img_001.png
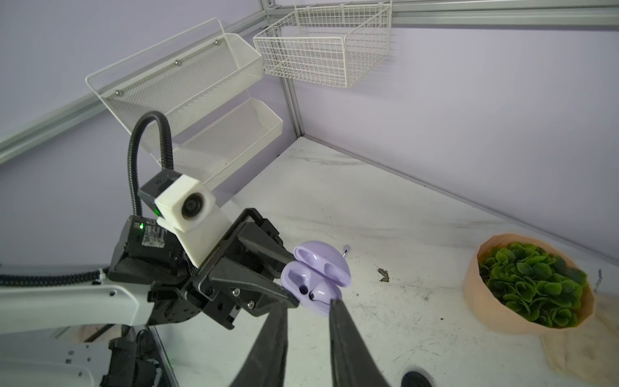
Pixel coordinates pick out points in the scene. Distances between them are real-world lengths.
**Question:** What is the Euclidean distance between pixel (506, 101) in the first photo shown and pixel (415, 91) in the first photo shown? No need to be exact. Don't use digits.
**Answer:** one hundred sixty-six millimetres

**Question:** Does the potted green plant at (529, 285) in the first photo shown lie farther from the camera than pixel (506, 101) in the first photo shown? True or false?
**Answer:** false

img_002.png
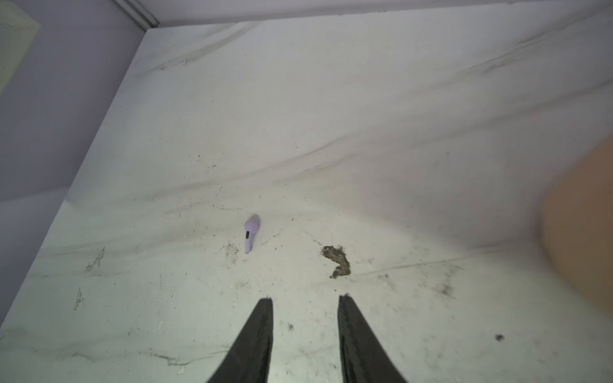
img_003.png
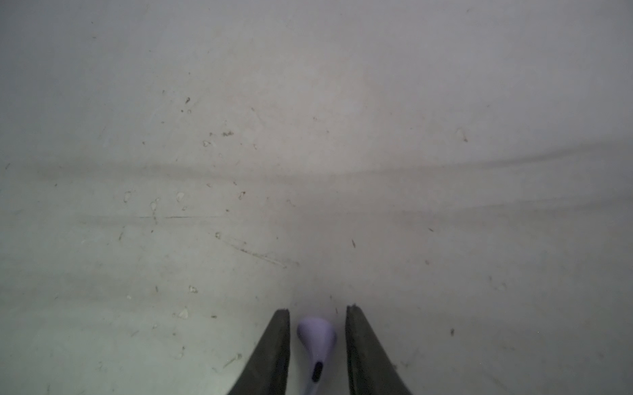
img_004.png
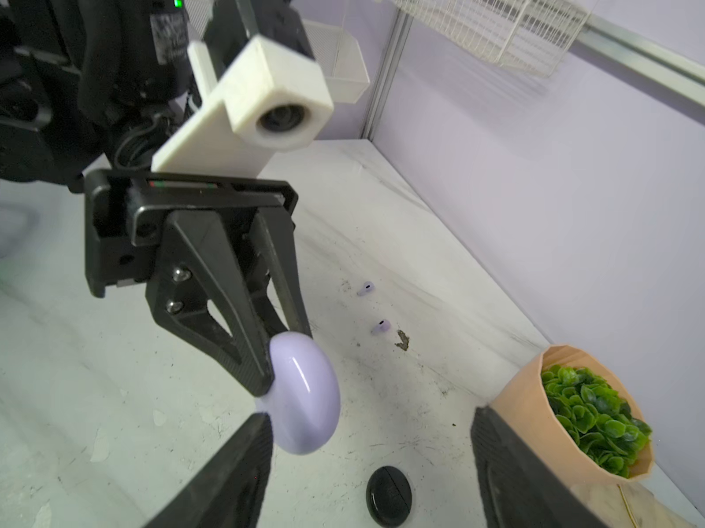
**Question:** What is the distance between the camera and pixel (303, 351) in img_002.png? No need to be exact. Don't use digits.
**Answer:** one hundred ninety-four millimetres

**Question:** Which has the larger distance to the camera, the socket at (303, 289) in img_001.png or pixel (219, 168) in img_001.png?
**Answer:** pixel (219, 168) in img_001.png

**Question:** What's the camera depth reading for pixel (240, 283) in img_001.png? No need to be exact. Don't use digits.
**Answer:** one hundred seventy-nine millimetres

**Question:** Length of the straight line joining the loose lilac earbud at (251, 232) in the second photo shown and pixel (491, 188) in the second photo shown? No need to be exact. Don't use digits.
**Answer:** two hundred twenty-five millimetres

